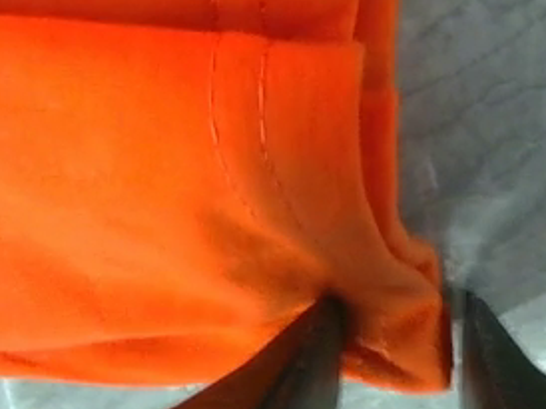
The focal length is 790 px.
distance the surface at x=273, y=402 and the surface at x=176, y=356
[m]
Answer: Just about 0.062 m.
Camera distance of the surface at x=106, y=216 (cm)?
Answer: I'd say 12.0 cm.
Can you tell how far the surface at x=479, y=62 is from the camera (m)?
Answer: Estimated at 0.104 m.
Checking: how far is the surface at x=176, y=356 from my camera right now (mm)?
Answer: 156 mm from the camera.
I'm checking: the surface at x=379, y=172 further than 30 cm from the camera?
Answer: no
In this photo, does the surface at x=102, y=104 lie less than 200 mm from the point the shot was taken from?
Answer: yes
